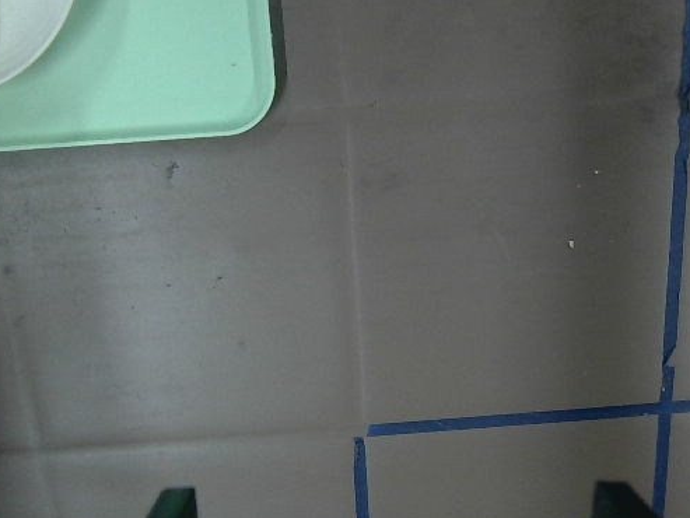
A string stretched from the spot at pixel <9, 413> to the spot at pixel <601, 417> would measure 447 mm.
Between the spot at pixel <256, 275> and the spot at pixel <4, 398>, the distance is 210 mm.
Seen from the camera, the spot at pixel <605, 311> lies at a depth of 477 mm.
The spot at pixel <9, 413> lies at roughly 480 mm from the camera.
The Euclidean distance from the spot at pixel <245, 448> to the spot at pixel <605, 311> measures 288 mm.
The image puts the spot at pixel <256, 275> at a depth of 461 mm.
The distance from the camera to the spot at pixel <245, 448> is 494 mm.
